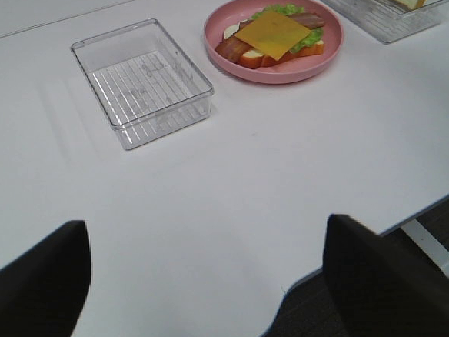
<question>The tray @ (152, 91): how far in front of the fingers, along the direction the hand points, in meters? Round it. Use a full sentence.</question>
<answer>The approach-axis offset between the TCP and the tray @ (152, 91) is 0.43 metres.</answer>
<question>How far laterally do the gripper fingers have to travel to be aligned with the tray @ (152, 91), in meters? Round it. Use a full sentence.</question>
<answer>To line the gripper up with the tray @ (152, 91), it needs to move 0.07 metres to the left.</answer>
